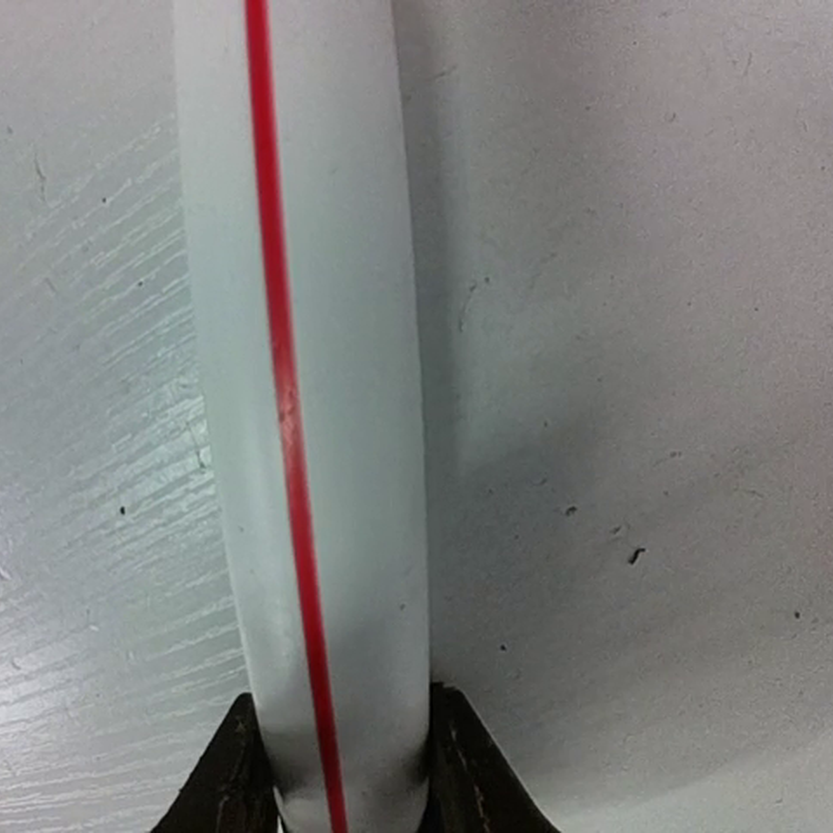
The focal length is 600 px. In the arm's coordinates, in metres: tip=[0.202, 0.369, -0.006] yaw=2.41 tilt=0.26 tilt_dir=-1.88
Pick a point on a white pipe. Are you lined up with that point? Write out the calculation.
White pipe: pixel (318, 467)
Where the gripper would land: (359, 716)
Error right in the picture ~ -0.004 m
Error up in the picture ~ 0.050 m
Picture right, in the arm's axes = (cos(yaw), sin(yaw)) = (cos(2.41), sin(2.41)) = (-0.744, 0.668)
Picture up, in the arm's axes = (-sin(yaw), cos(yaw)) = (-0.668, -0.744)
Move = error right * picture right + error up * picture up = -0.004 * (-0.744, 0.668) + 0.050 * (-0.668, -0.744) = (-0.030, -0.040) m
New position = tip + move = (0.202, 0.369) + (-0.030, -0.040) = (0.172, 0.329) m
Distance to move = sqrt((-0.030)**2 + (-0.040)**2) = 0.050 m
Lined up (within 0.02 m)? 0.050 >= 0.02, so no
